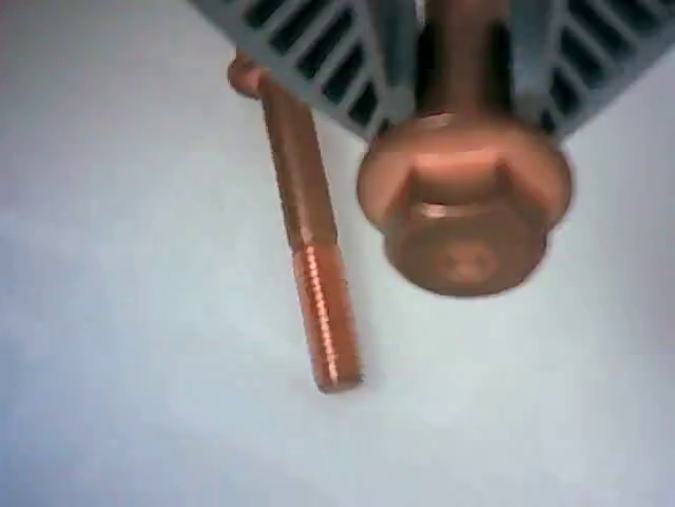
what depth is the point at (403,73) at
7.0 cm.

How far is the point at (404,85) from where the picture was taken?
The point at (404,85) sits about 7.1 cm away.

